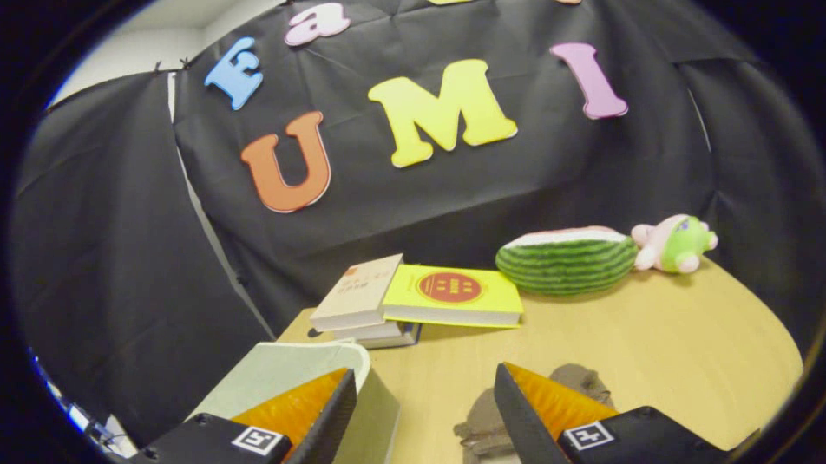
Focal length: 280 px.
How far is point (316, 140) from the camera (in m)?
0.772
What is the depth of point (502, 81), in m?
0.628
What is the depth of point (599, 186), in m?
0.710
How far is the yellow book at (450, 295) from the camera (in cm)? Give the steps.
Physical size ≈ 27.5 cm
Opposite edges: (387, 292), (521, 300)
Apparent size = √((521 - 387)² + (300 - 292)²) = 134 px
Distance = focal length · physical size / apparent size = 280 · 27.5 / 134 = 57.5 cm
